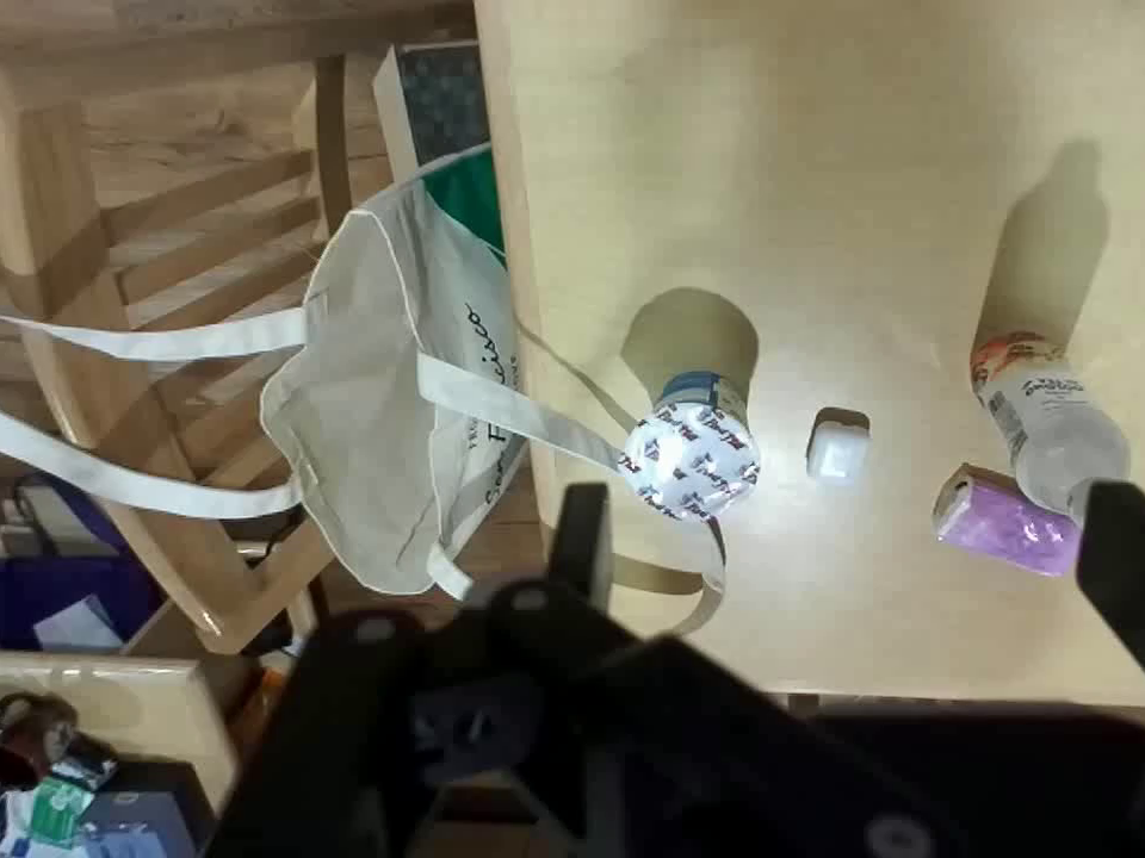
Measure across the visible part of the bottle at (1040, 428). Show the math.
Real size: about 5.7 cm
Edges: (1009, 451), (1087, 395)
Size in pixels = sqrt((1087 - 1009)^2 + (451 - 395)^2) = 96 px
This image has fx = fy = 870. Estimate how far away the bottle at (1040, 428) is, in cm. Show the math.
Depth = focal length * real size / size in pixels = 870 * 5.7 / 96 = 51.7 cm
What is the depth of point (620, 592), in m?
0.782
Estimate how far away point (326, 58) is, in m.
0.864
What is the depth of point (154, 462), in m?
0.659
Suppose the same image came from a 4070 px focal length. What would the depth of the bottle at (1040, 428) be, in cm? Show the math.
Depth = focal length * real size / size in pixels = 4070 * 5.7 / 96 = 241.7 cm
